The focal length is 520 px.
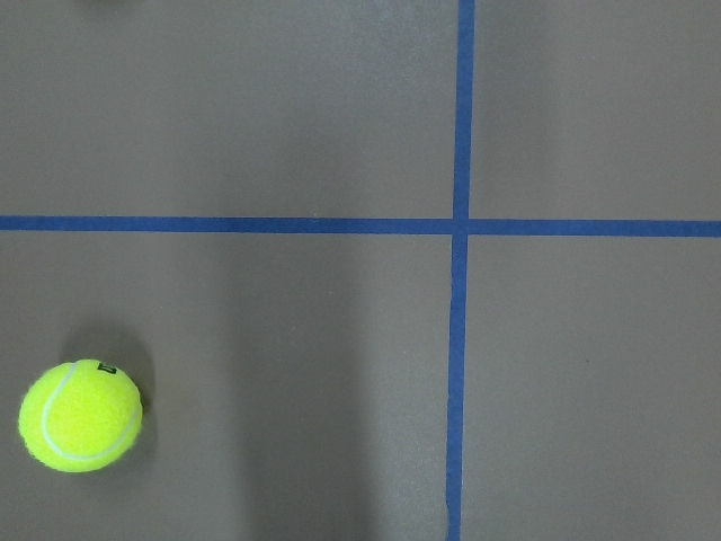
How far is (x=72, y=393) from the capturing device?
300 mm

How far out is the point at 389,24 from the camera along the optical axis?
327 mm

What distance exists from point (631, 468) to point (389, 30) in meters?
0.317

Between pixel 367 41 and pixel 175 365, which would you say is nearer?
pixel 367 41

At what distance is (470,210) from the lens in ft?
1.080

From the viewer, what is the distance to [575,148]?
32.2 cm

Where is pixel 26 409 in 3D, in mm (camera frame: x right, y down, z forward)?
(-192, 81, 297)

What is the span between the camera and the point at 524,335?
1.084 ft

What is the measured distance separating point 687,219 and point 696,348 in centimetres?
8.1

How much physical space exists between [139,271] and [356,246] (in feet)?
0.485

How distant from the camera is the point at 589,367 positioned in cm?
32.8

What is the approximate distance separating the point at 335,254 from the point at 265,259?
46 mm

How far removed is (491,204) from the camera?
0.328 meters

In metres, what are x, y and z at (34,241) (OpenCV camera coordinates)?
(-0.223, -0.018, 0.354)

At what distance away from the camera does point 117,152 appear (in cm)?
34.6

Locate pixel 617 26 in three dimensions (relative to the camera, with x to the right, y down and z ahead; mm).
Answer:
(157, -148, 316)

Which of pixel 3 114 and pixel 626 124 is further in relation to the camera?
pixel 3 114

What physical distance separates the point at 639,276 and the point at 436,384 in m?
0.143

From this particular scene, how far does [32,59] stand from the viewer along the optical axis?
0.348m

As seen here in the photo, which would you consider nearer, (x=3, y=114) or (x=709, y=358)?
(x=709, y=358)

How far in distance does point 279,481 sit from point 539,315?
20.3 centimetres
